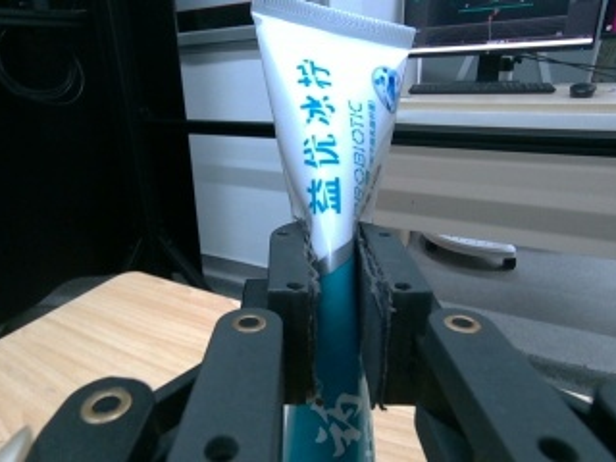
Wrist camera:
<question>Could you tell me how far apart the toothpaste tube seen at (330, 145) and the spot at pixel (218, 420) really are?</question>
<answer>0.07 m</answer>
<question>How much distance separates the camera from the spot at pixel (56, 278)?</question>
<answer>1.27 m</answer>
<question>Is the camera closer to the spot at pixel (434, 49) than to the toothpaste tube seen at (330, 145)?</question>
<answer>No</answer>
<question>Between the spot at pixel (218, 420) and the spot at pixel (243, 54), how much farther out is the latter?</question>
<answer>1.36 m</answer>
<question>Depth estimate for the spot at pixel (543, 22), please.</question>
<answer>1.35 m</answer>
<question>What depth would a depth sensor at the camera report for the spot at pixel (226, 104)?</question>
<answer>1.51 m</answer>
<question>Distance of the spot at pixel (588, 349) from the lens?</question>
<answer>1.31 m</answer>
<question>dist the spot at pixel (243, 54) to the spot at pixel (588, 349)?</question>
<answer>1.46 m</answer>
